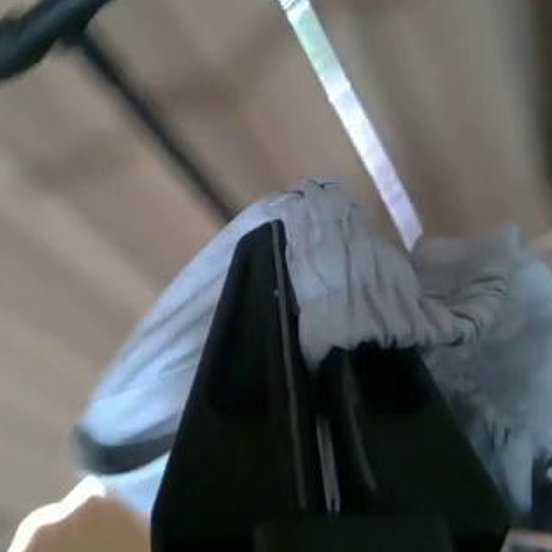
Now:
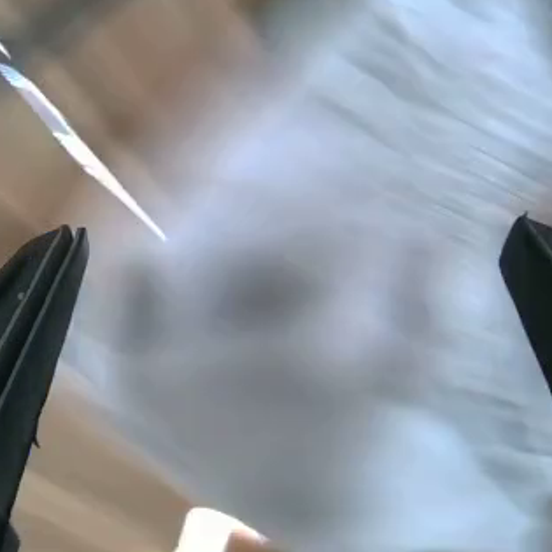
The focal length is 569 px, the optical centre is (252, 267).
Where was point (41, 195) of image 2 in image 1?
[237, 48]
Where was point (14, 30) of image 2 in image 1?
out of view
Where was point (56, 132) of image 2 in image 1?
out of view
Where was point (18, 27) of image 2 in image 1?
out of view
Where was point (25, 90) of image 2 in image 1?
out of view
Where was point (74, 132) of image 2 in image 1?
out of view
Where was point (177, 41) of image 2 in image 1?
out of view
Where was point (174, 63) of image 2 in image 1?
out of view
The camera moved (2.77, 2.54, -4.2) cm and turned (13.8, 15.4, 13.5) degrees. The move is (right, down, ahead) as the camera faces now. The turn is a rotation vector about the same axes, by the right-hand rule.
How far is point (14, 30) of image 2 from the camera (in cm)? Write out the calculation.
Match in image 1: out of view, so can't triangulate
Depth by eye ≈ 58.9 cm
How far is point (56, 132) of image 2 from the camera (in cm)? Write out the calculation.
Match in image 1: out of view, so can't triangulate
Depth by eye ≈ 66.1 cm
